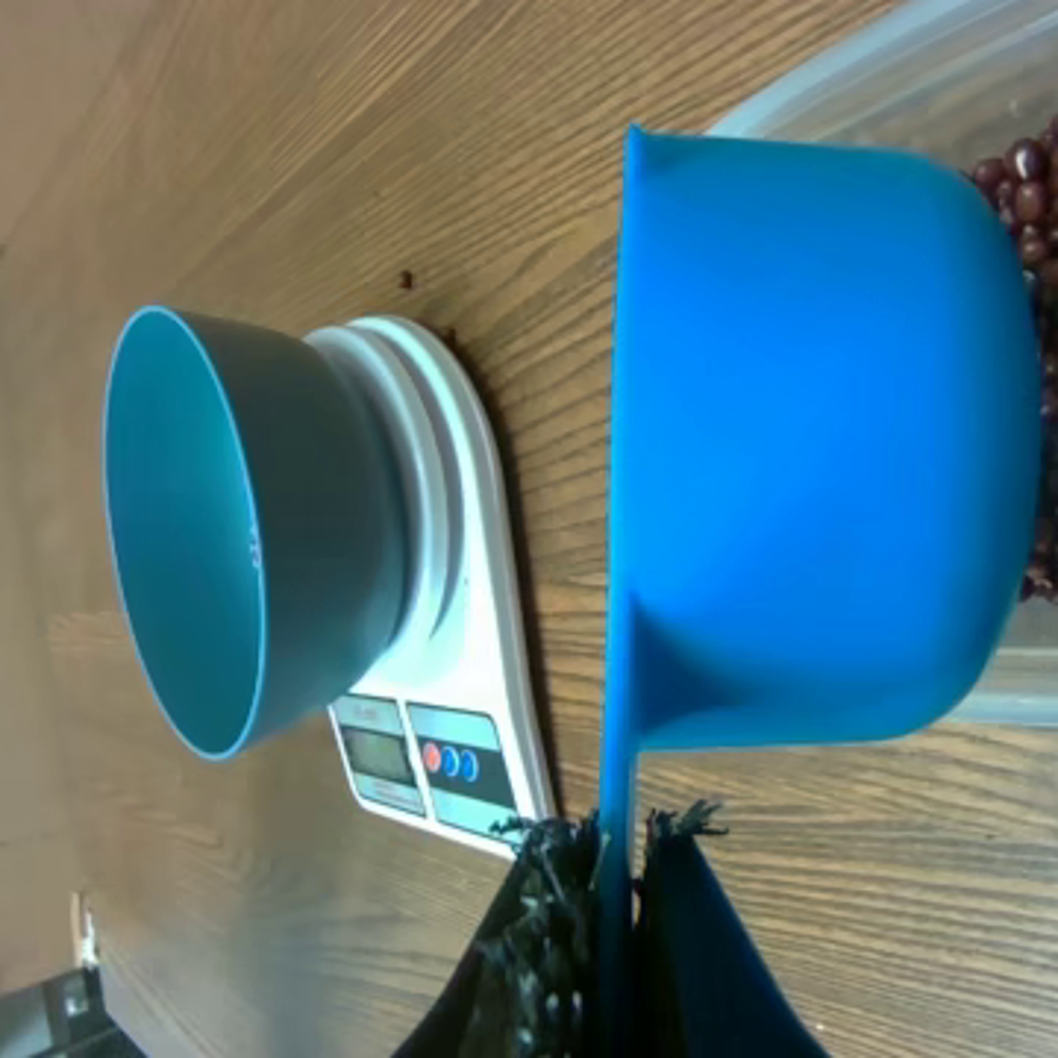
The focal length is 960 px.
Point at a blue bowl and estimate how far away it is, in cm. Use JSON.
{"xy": [251, 483], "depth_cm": 28.7}
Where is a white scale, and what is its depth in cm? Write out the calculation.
Location: (433, 721)
Edge pixels: (376, 319), (453, 840)
Size in the image = sqrt((453 - 376)^2 + (840 - 319)^2) = 527 px
Actual size: about 21.7 cm
Depth = focal length * actual size / size in the image = 960 * 21.7 / 527 = 39.5 cm
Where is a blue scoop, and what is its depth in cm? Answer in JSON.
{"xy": [780, 524], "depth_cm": 9.4}
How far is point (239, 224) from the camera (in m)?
0.525
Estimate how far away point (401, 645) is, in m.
0.363
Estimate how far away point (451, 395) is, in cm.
35.2
